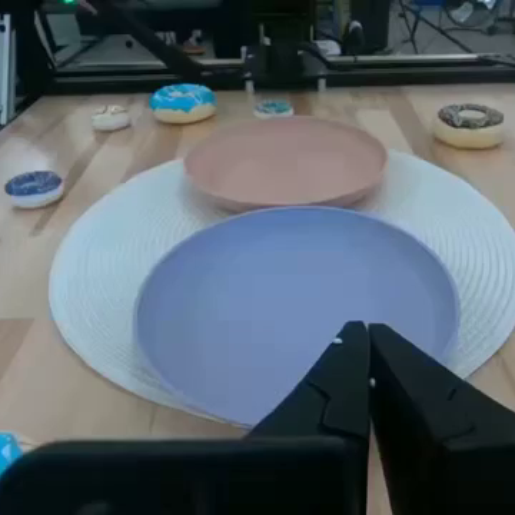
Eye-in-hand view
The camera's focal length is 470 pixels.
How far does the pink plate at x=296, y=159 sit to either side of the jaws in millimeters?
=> left: 36 millimeters
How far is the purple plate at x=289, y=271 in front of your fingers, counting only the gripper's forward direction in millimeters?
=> approximately 211 millimeters
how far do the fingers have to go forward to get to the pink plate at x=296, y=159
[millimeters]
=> approximately 387 millimeters
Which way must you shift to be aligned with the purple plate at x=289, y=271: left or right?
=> left
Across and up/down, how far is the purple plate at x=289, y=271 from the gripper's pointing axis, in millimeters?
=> left: 33 millimeters, down: 67 millimeters
